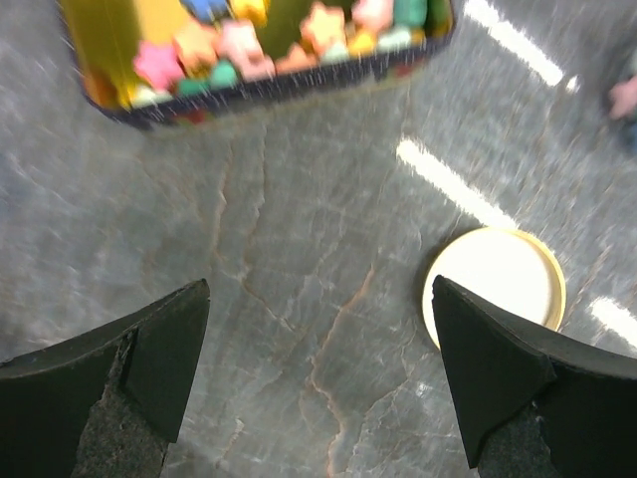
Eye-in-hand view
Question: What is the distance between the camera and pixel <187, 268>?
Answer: 8.9 in

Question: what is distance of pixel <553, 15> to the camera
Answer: 8.9 in

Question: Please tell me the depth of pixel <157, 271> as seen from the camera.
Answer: 8.9 in

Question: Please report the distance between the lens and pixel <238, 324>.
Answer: 9.1 in

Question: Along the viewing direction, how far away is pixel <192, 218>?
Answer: 8.8 in

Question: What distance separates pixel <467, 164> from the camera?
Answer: 9.1 in

